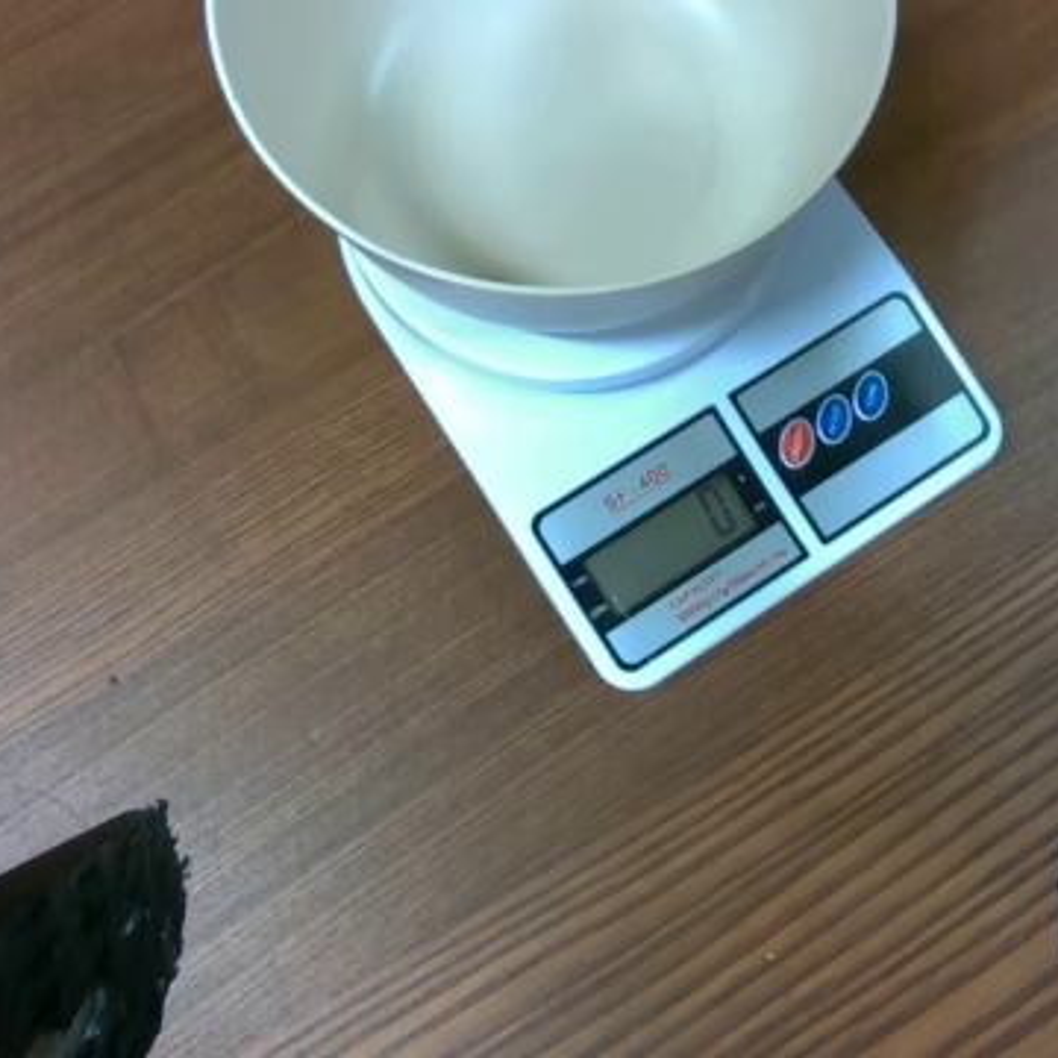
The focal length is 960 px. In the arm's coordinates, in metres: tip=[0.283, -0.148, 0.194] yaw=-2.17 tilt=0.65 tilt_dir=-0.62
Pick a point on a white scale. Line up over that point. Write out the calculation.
White scale: pixel (697, 454)
Where the gripper would land: (631, 769)
Gap right in the image ≈ 0.018 m
Gap up in the image ≈ 0.096 m
Image right, in the arm's axes = (cos(yaw), sin(yaw)) = (cos(-2.17), sin(-2.17)) = (-0.564, -0.826)
Image up, in the arm's axes = (-sin(yaw), cos(yaw)) = (0.826, -0.564)
Move = gap right × image right + gap up × image up = 0.018 × (-0.564, -0.826) + 0.096 × (0.826, -0.564) = (0.069, -0.069) m
New position = tip + move = (0.283, -0.148) + (0.069, -0.069) = (0.352, -0.217) m
Distance to move = √(0.069² + (-0.069)²) = 0.098 m
Lined up already (within 0.02 m)? 0.098 ≥ 0.02, so no
